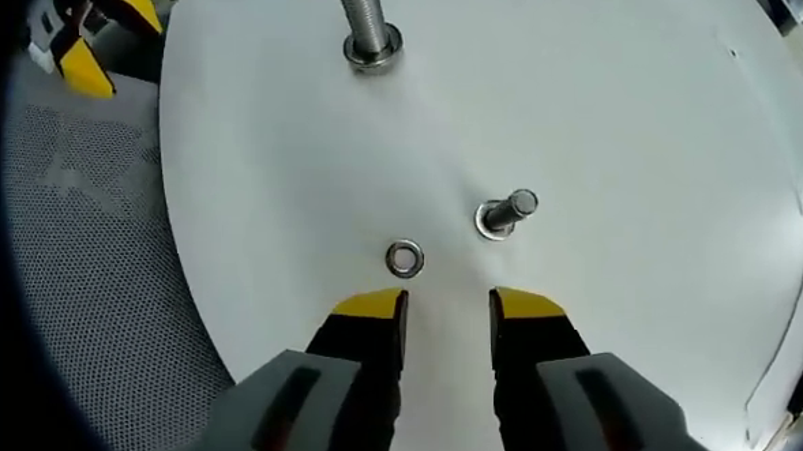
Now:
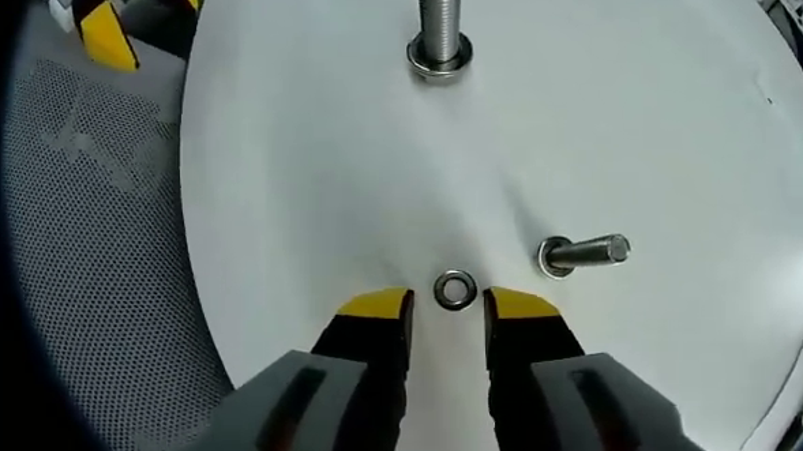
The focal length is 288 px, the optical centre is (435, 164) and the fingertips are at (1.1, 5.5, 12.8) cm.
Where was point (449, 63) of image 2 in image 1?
[382, 53]
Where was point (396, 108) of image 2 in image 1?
[339, 101]
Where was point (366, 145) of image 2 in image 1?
[316, 138]
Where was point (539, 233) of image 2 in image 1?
[476, 199]
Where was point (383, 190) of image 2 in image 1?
[336, 177]
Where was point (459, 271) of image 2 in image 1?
[407, 241]
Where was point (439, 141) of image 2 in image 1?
[379, 126]
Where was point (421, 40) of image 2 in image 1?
[354, 36]
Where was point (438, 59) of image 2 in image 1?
[371, 51]
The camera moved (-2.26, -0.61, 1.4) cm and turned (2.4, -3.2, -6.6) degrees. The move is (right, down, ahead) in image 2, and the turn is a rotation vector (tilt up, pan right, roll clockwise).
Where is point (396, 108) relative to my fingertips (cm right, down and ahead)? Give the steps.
Match in image 1: (339, 101)
Lens distortion: too large to triangulate
Depth ≈ 15.9 cm
Right of the camera = (x - centre x) * depth / focal length = (396 - 435) * 15.9 / 288 = -2.2 cm
Down from the camera = (y - centre y) * depth / focal length = (108 - 164) * 15.9 / 288 = -3.1 cm
Offset = (right, down, depth) - fingertips = (-2.2, -3.1, 15.9) - (1.1, 5.5, 12.8) = (-3.3, -8.6, 3.1) cm
Would closing now pinch that exact spot? no
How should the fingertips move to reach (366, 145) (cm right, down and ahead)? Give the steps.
Match in image 1: (316, 138)
Lens distortion: too large to triangulate
Depth ≈ 15.1 cm
Right of the camera = (x - centre x) * depth / focal length = (366 - 435) * 15.1 / 288 = -3.6 cm
Down from the camera = (y - centre y) * depth / focal length = (145 - 164) * 15.1 / 288 = -1.0 cm
Offset = (right, down, depth) - fingertips = (-3.6, -1.0, 15.1) - (1.1, 5.5, 12.8) = (-4.7, -6.5, 2.3) cm
Would closing now pinch that exact spot? no
